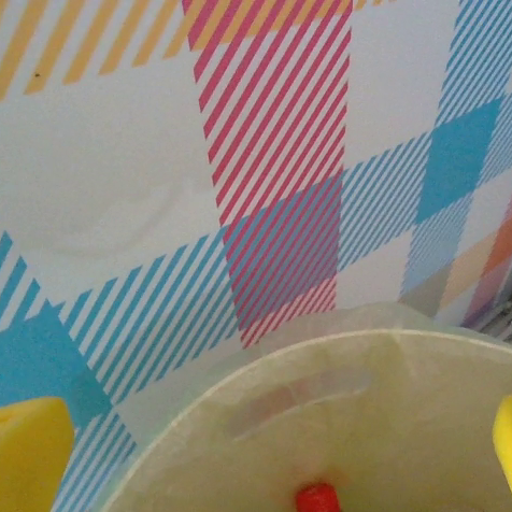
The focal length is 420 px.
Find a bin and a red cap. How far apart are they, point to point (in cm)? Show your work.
Bin: at (371, 350), depth ≈ 21.9 cm
Red cap: at (316, 500), depth ≈ 28.6 cm
Gap across the image ≈ 12.0 cm
Depth gap = 28.6 - 21.9 = 6.7 cm
Straight-line distance = √(gap across the image² + depth gap²) = √(12.0² + 6.7²) = 13.7 cm
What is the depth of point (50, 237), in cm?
16.8
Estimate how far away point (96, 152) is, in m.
0.16
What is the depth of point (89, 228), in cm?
17.7
